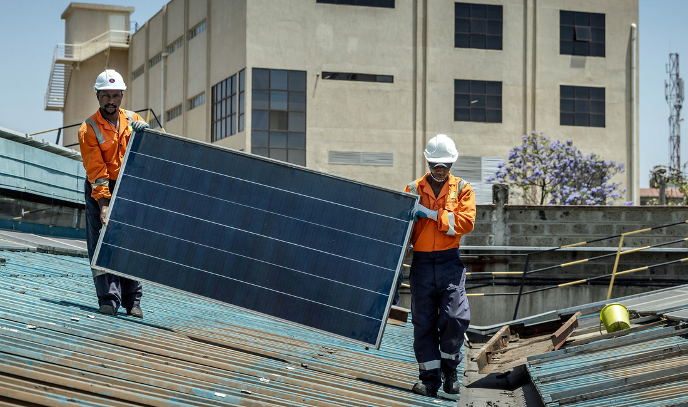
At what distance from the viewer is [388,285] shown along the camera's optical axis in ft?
18.5

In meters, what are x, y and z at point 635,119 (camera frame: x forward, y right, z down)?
(37.97, 14.62, -4.19)

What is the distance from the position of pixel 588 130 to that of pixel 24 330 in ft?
119

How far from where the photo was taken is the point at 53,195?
17.9 metres

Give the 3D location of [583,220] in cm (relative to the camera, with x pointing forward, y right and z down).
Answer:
(1831, 579, 42)

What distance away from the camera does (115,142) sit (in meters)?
6.27

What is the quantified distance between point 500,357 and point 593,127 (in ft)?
101

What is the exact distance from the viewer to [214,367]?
4.95m

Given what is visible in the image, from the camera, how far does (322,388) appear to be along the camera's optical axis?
16.6ft

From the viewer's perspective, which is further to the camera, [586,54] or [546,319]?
[586,54]

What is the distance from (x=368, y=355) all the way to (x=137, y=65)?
4706 cm

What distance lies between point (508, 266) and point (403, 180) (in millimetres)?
17754

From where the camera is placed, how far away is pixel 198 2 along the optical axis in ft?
133

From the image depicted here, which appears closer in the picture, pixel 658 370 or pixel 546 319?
pixel 658 370

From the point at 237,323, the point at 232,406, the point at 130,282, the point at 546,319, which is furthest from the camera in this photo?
the point at 546,319

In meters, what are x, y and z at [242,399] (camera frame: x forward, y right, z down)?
(4.16, -0.56, 1.08)

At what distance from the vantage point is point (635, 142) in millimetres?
37812

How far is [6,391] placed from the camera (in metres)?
3.24

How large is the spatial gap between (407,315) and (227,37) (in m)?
28.0

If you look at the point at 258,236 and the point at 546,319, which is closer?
the point at 258,236

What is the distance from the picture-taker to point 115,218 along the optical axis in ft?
19.5

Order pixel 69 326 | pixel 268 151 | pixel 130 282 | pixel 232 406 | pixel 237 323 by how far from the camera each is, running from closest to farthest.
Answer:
pixel 232 406 < pixel 69 326 < pixel 130 282 < pixel 237 323 < pixel 268 151

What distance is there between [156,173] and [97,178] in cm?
55
